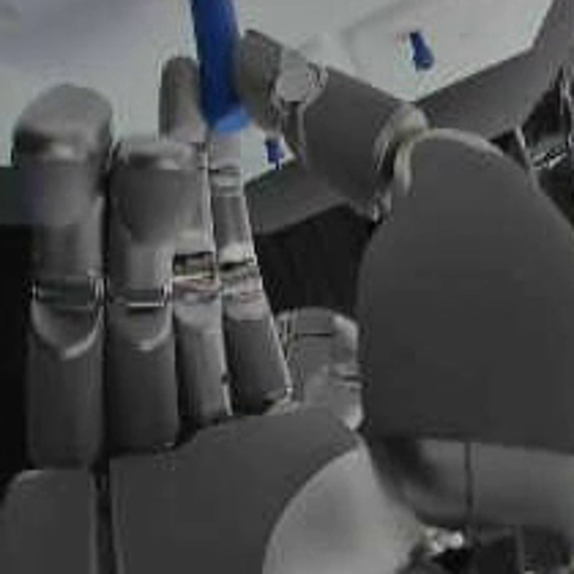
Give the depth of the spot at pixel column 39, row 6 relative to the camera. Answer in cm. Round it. ~10 cm
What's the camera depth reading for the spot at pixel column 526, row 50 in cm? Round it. ~29 cm
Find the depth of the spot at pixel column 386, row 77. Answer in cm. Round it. ~26 cm
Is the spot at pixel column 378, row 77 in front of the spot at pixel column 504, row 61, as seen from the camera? yes
